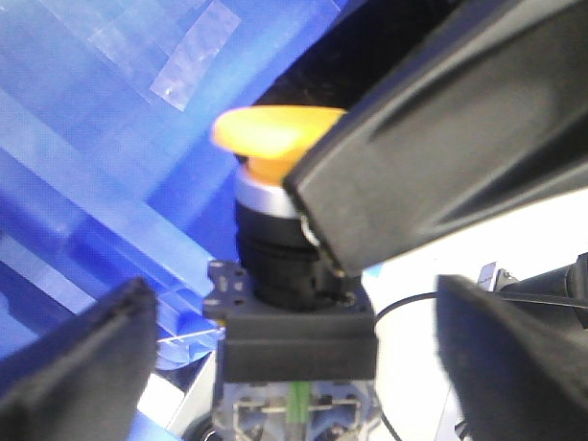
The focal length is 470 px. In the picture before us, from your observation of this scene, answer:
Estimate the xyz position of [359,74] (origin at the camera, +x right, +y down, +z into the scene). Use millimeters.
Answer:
(16, -37, 117)

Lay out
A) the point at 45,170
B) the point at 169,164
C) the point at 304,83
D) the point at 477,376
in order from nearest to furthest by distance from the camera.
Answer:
1. the point at 477,376
2. the point at 304,83
3. the point at 45,170
4. the point at 169,164

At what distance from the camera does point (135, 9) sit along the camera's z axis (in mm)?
384

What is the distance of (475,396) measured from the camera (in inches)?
3.68

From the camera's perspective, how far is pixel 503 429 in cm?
8.6

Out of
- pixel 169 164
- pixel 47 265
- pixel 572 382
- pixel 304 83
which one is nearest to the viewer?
pixel 572 382

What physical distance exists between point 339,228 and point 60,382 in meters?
0.049

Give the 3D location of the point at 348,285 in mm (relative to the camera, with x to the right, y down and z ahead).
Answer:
(12, 14, 103)

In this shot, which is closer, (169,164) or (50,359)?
(50,359)

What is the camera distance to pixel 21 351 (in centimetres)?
7.8

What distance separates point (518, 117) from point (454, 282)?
0.039m

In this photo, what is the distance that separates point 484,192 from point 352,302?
0.124ft

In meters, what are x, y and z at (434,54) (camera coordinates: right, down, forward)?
(0.022, -0.026, 0.072)

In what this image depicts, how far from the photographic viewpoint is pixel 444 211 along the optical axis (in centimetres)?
8.3

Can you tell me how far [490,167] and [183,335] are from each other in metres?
0.192

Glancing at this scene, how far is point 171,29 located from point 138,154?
12.5cm

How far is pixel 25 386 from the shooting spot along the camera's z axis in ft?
0.220

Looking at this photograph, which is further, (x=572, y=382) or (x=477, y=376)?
(x=477, y=376)

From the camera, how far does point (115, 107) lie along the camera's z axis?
351 millimetres

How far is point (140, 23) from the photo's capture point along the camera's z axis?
38.3cm

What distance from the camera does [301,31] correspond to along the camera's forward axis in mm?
483

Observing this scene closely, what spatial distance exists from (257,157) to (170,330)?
0.178 meters

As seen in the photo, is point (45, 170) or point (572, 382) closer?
point (572, 382)
